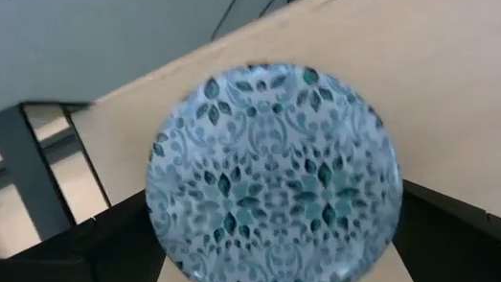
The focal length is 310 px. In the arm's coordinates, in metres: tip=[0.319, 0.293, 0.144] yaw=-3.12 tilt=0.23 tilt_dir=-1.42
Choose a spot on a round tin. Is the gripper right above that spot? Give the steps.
Round tin: at (278, 182)
Where the gripper would land: (274, 186)
Gap right in the image: about -0.002 m
Gap up in the image: about 0.010 m
Image right, in the arm's axes = (cos(yaw), sin(yaw)) = (cos(-3.12), sin(-3.12)) = (-1.000, -0.022)
Image up, in the arm's axes = (-sin(yaw), cos(yaw)) = (0.022, -1.000)
Move = gap right * image right + gap up * image up = -0.002 * (-1.000, -0.022) + 0.010 * (0.022, -1.000) = (0.002, -0.010) m
Goal = tip + move = (0.319, 0.293) + (0.002, -0.010) = (0.321, 0.283) m
Distance to move = sqrt(0.002^2 + (-0.010)^2) = 0.010 m
Lined up (within 0.02 m)? 0.010 < 0.02, so yes
